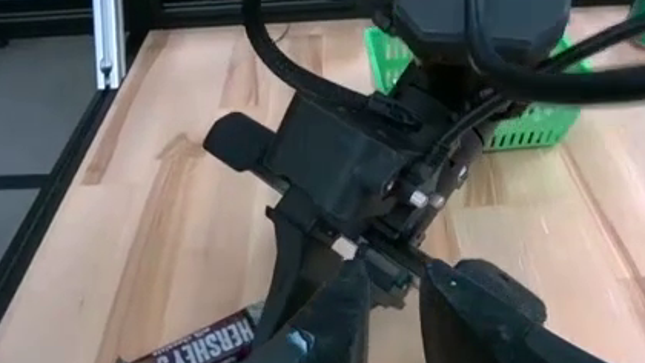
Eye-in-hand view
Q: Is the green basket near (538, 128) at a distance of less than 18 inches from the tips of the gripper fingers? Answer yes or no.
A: Yes
